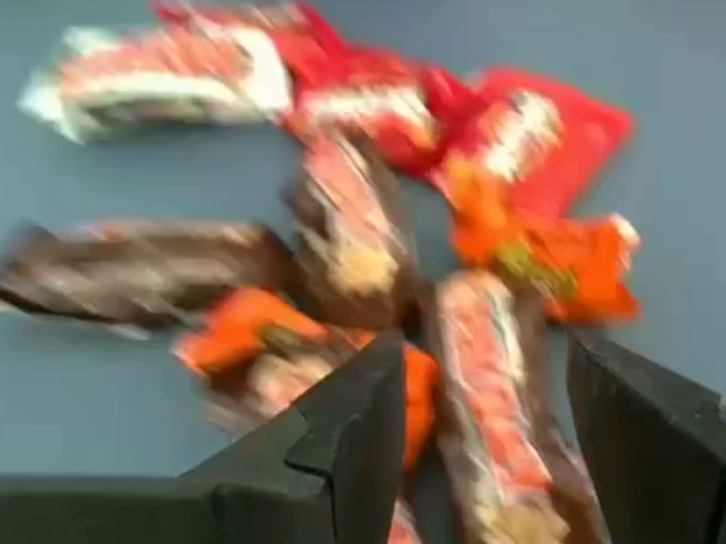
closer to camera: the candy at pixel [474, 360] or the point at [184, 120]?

The candy at pixel [474, 360].

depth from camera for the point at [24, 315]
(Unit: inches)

8.0 in.

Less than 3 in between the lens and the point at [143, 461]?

No.

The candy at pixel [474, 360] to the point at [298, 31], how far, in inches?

8.1 in.

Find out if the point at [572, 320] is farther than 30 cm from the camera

No.

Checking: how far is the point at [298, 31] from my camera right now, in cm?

28.3 cm.

